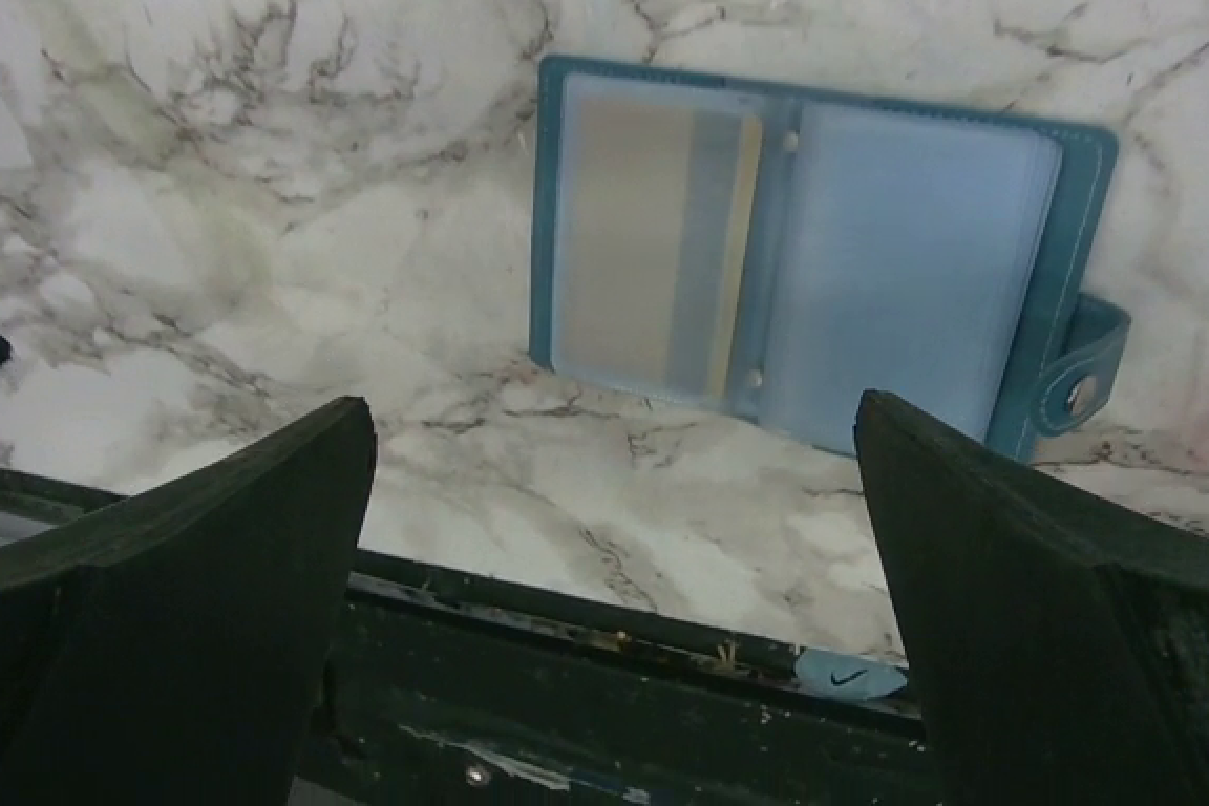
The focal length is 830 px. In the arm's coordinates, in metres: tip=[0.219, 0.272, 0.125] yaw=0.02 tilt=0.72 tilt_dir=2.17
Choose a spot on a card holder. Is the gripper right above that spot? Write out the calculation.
Card holder: pixel (762, 250)
Where the gripper would land: (776, 286)
Gap right in the picture ≈ -0.004 m
Gap up in the picture ≈ 0.010 m
Picture right, in the arm's axes = (cos(yaw), sin(yaw)) = (cos(0.02), sin(0.02)) = (1.000, 0.020)
Picture up, in the arm's axes = (-sin(yaw), cos(yaw)) = (-0.020, 1.000)
Move = gap right × picture right + gap up × picture up = -0.004 × (1.000, 0.020) + 0.010 × (-0.020, 1.000) = (-0.004, 0.010) m
Goal = tip + move = (0.219, 0.272) + (-0.004, 0.010) = (0.215, 0.282) m
Length of the move = √((-0.004)² + 0.010²) = 0.011 m
Lined up (within 0.02 m)? 0.011 < 0.02, so yes
